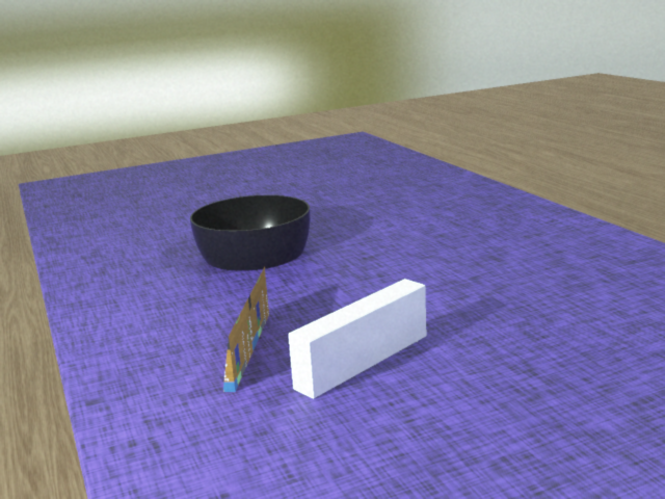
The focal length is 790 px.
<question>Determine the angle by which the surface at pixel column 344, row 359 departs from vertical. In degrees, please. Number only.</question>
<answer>0</answer>
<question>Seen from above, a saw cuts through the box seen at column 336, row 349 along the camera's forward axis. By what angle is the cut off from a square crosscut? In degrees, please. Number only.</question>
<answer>45</answer>
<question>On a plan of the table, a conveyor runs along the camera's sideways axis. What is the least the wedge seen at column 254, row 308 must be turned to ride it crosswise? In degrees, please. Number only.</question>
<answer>8</answer>
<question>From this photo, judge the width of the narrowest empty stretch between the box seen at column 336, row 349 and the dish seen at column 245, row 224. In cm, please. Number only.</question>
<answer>22</answer>
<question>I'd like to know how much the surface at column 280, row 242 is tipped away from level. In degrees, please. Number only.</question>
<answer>81</answer>
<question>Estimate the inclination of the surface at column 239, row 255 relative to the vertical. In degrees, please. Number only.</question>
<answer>14</answer>
